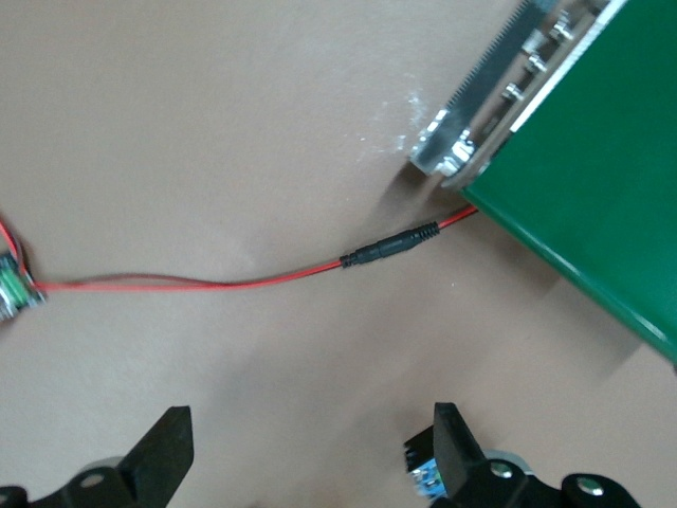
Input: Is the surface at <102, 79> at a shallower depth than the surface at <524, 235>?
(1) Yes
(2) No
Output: 2
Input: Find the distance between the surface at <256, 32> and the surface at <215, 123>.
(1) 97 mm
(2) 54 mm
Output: 2
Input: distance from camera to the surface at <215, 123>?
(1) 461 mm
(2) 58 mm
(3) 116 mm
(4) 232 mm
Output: 4
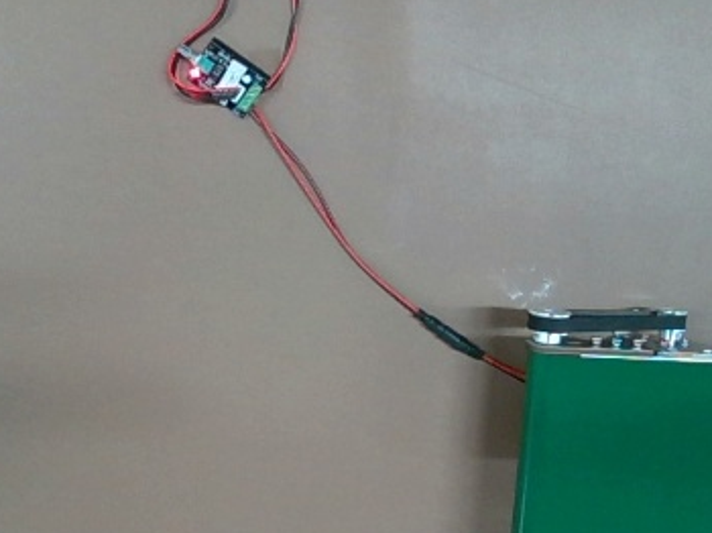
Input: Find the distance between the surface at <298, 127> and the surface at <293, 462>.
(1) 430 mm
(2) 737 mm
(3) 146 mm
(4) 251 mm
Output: 4
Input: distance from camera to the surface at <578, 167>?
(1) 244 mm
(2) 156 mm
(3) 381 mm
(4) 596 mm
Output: 4
